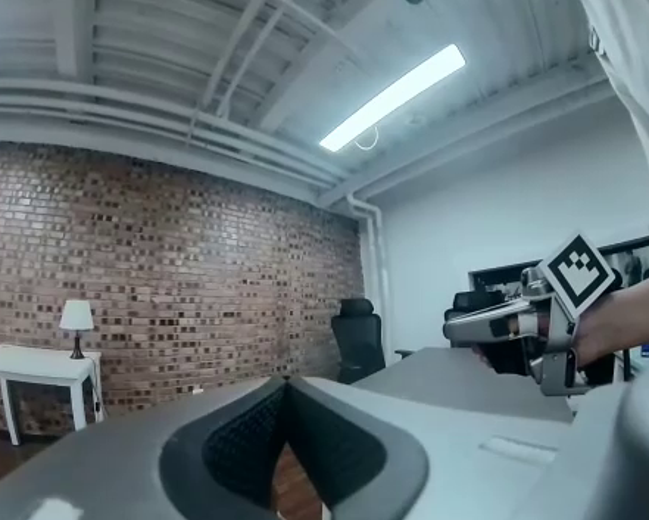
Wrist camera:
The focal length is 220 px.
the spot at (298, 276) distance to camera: 2.38 m.
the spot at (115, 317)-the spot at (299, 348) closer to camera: The spot at (115, 317).
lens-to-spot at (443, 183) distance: 2.45 m.
